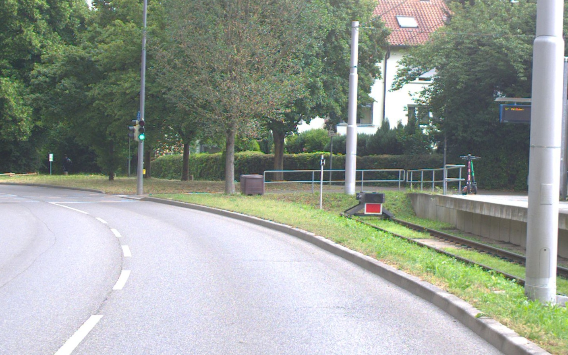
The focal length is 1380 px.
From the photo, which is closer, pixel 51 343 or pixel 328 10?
pixel 51 343

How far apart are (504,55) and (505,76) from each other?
5.15 ft

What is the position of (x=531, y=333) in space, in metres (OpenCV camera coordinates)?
(2.08, 1.30, 11.59)

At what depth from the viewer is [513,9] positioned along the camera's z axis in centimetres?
5692

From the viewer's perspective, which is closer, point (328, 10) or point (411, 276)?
point (411, 276)

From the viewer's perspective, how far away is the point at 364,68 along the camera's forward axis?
53509 mm

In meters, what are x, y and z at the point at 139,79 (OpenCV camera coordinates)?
(-6.52, -4.36, 62.09)

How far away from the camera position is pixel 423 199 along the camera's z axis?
2048 inches

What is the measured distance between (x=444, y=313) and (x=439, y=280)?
109 inches

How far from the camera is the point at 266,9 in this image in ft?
160

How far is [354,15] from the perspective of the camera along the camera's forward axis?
58960mm

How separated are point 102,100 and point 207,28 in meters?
19.5

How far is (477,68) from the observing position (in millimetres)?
62401

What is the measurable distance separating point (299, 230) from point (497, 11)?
30.8 metres

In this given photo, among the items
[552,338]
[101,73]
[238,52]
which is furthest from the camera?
[101,73]

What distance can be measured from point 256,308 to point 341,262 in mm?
6781

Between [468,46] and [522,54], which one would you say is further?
[468,46]

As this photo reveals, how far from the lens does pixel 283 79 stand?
47.0m

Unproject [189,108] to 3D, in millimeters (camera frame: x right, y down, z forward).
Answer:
(-4064, -2958, 59696)

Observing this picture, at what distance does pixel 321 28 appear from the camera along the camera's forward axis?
48486 millimetres

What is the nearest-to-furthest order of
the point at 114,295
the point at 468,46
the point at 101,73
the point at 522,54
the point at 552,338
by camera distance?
the point at 552,338, the point at 114,295, the point at 522,54, the point at 468,46, the point at 101,73

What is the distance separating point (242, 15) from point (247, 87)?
343 cm

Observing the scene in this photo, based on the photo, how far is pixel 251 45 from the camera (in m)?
49.5
